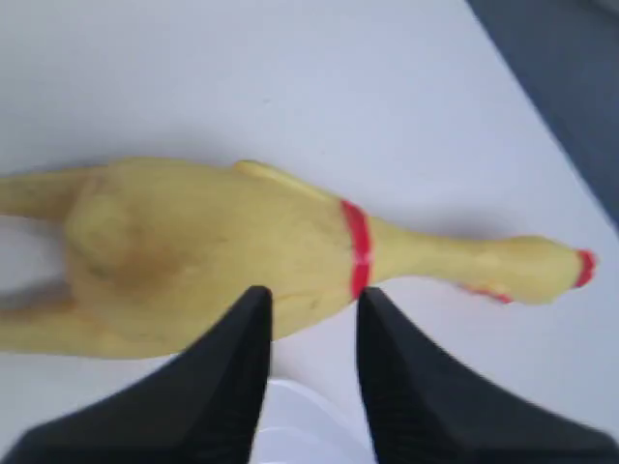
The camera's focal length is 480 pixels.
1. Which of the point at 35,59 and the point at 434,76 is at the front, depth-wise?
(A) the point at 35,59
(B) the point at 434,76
(A)
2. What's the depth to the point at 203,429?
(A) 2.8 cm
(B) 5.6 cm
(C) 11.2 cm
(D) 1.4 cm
(B)
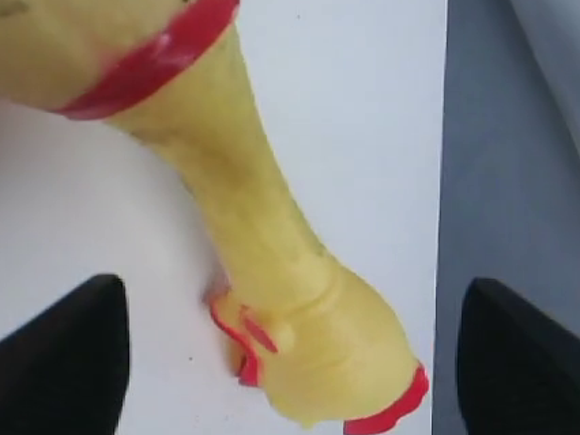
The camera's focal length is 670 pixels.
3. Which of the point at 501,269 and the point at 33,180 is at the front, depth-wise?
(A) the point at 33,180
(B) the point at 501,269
(A)
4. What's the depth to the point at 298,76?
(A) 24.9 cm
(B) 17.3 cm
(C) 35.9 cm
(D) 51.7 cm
(A)
